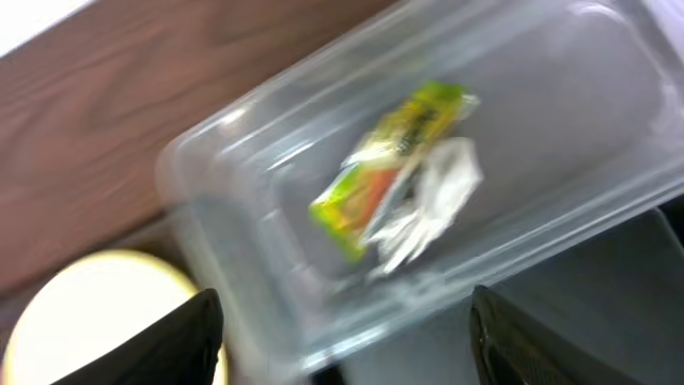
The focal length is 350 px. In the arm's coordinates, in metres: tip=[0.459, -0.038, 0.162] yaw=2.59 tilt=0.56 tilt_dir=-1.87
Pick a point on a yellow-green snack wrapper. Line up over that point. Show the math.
Yellow-green snack wrapper: pixel (383, 160)
Spot straight below the gripper: (373, 263)
Gap right in the picture ≈ 0.009 m
Gap up in the picture ≈ 0.070 m
Picture right, in the arm's axes = (cos(yaw), sin(yaw)) = (cos(2.59), sin(2.59)) = (-0.852, 0.524)
Picture up, in the arm's axes = (-sin(yaw), cos(yaw)) = (-0.524, -0.852)
Move = gap right * picture right + gap up * picture up = 0.009 * (-0.852, 0.524) + 0.070 * (-0.524, -0.852) = (-0.044, -0.055) m
New position = tip + move = (0.459, -0.038) + (-0.044, -0.055) = (0.415, -0.093) m
Length of the move = sqrt((-0.044)^2 + (-0.055)^2) = 0.070 m
Lined up to begin with (within 0.02 m)? 0.070 >= 0.02, so no
